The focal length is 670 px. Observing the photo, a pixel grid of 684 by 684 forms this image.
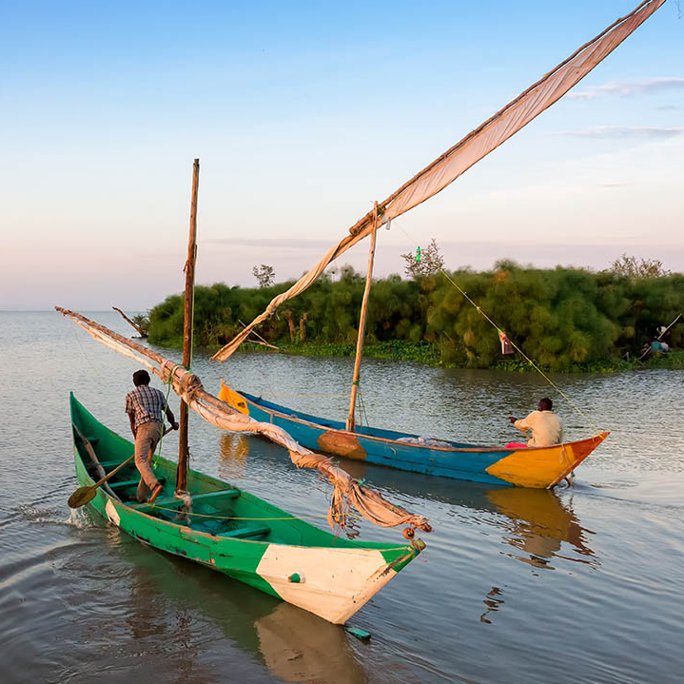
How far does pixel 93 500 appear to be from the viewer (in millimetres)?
9328

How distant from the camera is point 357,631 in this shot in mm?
6428

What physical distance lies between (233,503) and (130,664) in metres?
2.79

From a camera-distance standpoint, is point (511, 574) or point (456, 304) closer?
point (511, 574)

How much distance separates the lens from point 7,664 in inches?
230

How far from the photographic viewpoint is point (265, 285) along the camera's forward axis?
177 ft

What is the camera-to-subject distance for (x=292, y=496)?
11.3 meters

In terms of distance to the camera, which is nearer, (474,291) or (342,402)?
(342,402)

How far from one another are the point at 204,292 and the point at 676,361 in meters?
29.3

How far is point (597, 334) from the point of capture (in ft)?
102

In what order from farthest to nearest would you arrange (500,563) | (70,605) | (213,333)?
(213,333), (500,563), (70,605)

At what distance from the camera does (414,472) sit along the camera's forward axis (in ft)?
41.6

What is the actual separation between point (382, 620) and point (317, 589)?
910 millimetres

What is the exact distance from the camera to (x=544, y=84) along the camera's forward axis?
8.09m

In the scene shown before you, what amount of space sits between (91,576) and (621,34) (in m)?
8.76

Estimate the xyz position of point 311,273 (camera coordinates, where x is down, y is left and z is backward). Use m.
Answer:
(-1.02, 0.46, -9.97)

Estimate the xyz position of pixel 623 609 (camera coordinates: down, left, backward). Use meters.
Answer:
(2.81, -2.96, -7.08)

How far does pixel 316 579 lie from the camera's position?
632 cm

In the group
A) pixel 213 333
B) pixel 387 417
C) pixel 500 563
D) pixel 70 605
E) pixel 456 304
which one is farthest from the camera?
pixel 213 333

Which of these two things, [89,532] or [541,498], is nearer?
[89,532]

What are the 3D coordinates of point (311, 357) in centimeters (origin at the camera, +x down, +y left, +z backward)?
(85, 171, -3739)

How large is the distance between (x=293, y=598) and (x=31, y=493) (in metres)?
6.28

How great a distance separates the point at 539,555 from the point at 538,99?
5.75m
